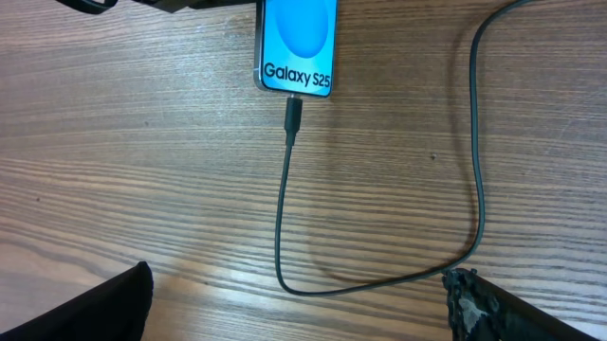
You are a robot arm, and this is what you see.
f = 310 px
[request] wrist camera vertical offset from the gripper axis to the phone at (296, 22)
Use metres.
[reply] Up: 0.076 meters
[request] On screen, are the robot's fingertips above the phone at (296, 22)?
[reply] No
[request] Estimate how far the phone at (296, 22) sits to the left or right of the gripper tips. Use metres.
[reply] Left: 0.004 meters
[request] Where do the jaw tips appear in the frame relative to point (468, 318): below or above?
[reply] Above
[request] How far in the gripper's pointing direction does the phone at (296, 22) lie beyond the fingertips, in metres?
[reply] Around 0.159 meters
